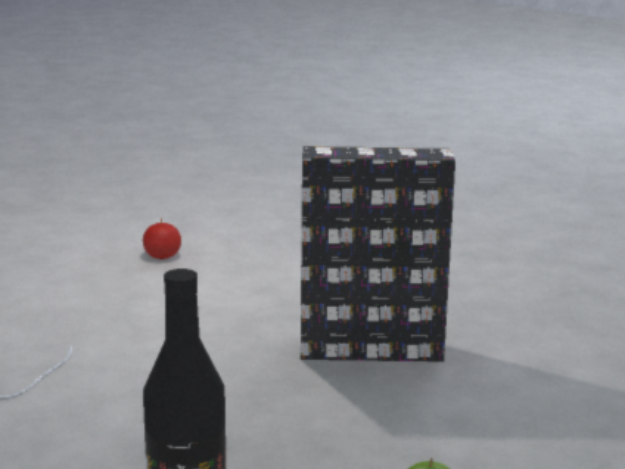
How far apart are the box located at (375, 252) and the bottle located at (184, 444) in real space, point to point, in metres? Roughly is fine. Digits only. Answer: 0.5
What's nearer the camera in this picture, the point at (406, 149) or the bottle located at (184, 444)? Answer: bottle located at (184, 444)
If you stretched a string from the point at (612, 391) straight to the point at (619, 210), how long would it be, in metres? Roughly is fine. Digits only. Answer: 0.7
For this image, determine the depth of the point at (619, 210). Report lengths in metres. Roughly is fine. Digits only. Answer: 2.2
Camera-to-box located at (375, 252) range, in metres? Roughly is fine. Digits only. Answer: 1.5
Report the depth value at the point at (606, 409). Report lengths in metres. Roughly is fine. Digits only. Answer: 1.4
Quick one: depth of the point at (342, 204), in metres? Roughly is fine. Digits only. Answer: 1.5
